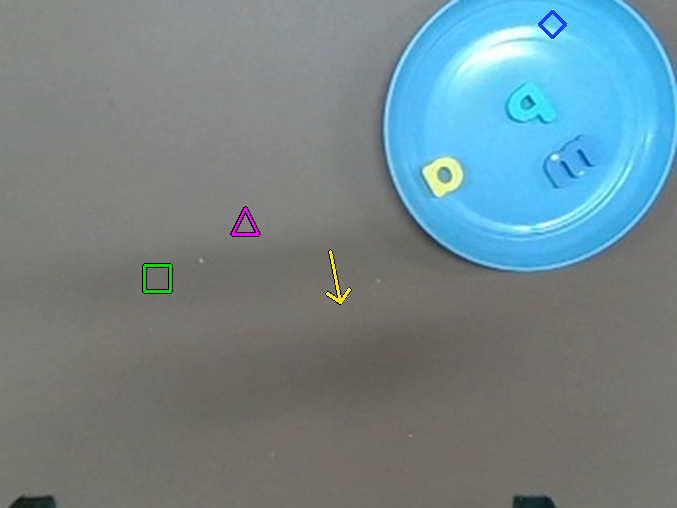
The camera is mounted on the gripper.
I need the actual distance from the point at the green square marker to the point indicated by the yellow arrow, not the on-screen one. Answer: 13.1cm
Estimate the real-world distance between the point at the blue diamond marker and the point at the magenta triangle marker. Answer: 24.8cm
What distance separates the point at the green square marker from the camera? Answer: 54.6cm
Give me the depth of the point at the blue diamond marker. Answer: 51.0cm
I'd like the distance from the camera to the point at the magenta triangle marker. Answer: 53.9cm
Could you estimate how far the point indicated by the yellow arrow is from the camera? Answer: 55.4cm
